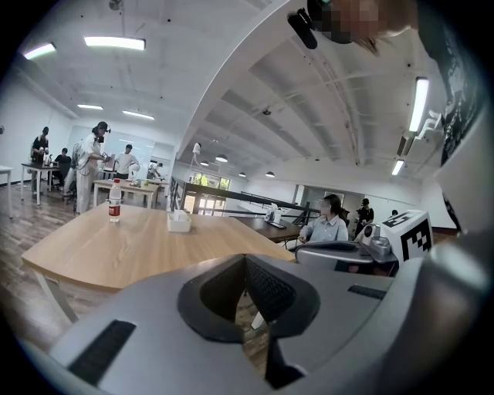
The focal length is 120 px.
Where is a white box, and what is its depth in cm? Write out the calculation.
Location: (178, 224)
Edges: (167, 221), (191, 221)
Span in the image = 191 - 167 = 24 px
True span ~ 12.5 cm
Depth = focal length * true span / span in the image = 120 * 12.5 / 24 = 62.5 cm
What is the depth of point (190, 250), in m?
0.453
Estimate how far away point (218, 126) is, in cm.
404.7
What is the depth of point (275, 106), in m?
2.635
